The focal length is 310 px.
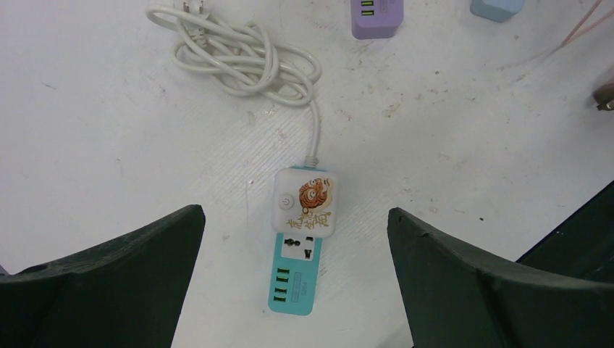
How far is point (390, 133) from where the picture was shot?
35.2 centimetres

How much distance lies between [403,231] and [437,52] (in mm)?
293

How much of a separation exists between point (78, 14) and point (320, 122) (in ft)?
0.990

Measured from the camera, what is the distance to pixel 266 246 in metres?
0.364

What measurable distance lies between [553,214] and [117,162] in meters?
0.504

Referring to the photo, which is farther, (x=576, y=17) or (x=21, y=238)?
(x=21, y=238)

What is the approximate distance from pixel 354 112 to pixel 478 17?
0.171 meters

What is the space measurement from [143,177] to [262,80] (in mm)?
181

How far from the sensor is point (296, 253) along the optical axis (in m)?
0.332

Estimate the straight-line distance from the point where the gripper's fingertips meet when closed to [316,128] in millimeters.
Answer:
207

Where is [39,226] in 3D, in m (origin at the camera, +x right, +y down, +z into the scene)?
(-0.317, 0.058, 0.369)

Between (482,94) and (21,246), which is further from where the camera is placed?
(21,246)

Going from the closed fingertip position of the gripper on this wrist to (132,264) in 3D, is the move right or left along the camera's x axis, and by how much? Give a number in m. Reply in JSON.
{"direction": "left", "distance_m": 0.045}

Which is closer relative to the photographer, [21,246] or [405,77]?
[405,77]

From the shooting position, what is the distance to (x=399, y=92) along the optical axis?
34.9 centimetres

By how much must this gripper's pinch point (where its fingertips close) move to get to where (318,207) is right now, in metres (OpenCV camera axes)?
(0.017, 0.008, 0.117)

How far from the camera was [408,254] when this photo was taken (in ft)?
0.386

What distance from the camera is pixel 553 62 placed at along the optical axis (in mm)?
342

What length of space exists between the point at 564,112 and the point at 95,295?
44.6 cm

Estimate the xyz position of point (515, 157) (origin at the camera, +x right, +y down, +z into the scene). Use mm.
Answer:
(236, -23, 350)

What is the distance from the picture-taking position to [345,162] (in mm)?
355

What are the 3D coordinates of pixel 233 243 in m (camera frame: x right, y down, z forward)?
(-0.084, 0.077, 0.365)

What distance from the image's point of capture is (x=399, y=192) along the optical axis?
1.167 feet

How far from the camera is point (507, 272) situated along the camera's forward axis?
72mm

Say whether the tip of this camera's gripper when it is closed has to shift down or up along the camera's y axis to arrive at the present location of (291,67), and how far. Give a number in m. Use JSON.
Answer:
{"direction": "up", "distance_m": 0.131}
